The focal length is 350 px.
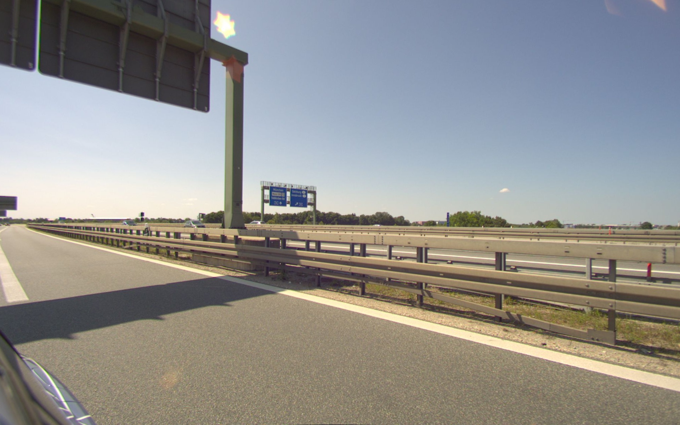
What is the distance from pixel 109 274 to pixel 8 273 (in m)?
3.27

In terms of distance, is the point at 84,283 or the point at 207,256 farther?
the point at 207,256

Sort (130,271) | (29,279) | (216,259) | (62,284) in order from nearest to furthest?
(62,284)
(29,279)
(130,271)
(216,259)

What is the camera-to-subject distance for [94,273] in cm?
960

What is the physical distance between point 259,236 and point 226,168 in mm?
4016

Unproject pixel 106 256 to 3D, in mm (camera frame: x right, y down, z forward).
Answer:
(-9388, 1799, 14541)

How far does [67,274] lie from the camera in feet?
31.5

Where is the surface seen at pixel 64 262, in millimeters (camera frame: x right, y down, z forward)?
(-9689, 1779, 12662)

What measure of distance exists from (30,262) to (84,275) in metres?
5.20

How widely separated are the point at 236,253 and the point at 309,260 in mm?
3020

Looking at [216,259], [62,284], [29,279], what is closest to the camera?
[62,284]

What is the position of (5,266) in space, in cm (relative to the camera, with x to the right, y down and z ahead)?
(-1086, 177, 1166)

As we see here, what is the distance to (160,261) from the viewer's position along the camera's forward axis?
41.1ft

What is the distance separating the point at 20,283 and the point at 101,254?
304 inches

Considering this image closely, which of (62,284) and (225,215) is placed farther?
(225,215)

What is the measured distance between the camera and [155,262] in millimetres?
12167

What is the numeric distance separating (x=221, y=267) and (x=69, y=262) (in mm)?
6047

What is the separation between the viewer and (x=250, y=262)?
9.82m

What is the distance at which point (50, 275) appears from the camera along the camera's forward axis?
31.3 ft

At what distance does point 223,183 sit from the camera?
12302mm

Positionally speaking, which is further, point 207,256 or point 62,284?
point 207,256

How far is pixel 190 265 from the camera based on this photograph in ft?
38.8

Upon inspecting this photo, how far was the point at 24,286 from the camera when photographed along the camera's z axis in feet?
25.9
